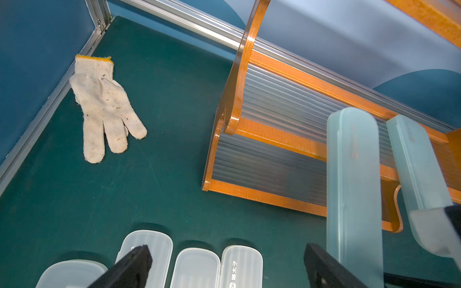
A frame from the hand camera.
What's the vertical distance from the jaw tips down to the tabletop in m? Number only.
0.210
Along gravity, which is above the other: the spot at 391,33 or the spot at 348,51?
spot at 391,33
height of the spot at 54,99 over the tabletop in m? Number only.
0.000
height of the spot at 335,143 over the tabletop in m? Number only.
0.195
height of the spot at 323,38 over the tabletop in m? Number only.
0.123
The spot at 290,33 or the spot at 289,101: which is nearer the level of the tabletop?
spot at 290,33
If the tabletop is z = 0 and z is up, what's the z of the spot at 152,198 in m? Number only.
0.000
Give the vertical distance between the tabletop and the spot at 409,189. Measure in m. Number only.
0.162
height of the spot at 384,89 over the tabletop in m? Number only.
0.086
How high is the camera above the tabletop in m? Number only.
0.313
